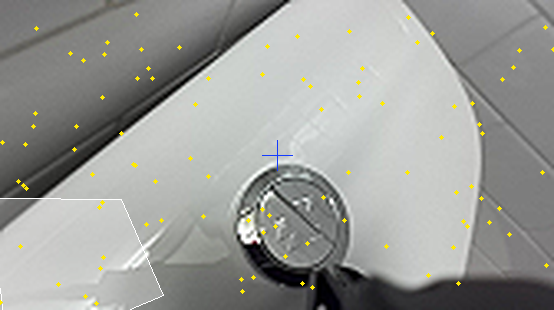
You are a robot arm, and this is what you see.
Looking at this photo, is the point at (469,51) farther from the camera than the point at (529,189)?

nope

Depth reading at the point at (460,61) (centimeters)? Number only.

29.4

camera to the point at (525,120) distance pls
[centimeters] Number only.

29.8

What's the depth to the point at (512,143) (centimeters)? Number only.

32.1

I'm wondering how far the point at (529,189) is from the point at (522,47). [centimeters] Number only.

17.7

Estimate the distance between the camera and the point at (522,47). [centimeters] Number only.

26.0

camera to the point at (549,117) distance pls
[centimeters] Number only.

28.3

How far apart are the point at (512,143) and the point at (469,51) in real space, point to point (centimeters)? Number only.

11.9

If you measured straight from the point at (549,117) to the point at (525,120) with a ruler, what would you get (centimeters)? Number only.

1.8

